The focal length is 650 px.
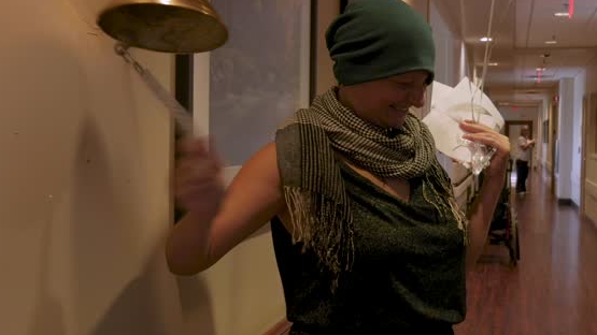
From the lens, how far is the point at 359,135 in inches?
44.7

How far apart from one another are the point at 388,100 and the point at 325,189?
212mm

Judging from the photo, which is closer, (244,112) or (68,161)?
(68,161)

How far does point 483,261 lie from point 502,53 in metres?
4.19

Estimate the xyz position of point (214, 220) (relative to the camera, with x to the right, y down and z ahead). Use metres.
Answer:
(-0.12, 0.08, 0.94)

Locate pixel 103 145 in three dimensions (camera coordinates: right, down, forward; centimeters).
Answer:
(-31, -3, 102)

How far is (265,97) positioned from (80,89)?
2.52 ft

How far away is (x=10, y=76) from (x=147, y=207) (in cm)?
41

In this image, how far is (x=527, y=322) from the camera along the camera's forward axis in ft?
14.4

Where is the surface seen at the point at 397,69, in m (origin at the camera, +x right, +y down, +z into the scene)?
(0.16, -0.16, 1.08)

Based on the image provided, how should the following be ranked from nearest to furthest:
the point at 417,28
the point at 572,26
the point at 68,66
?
1. the point at 68,66
2. the point at 417,28
3. the point at 572,26

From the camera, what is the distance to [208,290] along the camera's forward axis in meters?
1.43

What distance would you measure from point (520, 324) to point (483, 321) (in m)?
0.24

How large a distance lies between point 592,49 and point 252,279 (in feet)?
29.1

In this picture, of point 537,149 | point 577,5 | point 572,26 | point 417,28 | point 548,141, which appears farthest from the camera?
point 537,149

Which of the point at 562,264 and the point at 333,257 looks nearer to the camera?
the point at 333,257

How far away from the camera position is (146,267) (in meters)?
1.17

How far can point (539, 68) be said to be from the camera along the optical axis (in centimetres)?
1160

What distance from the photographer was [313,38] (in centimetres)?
203

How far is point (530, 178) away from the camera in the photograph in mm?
19761

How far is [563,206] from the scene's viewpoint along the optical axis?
1229 centimetres

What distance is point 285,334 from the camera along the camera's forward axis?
189 centimetres

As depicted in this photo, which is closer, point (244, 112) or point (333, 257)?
point (333, 257)
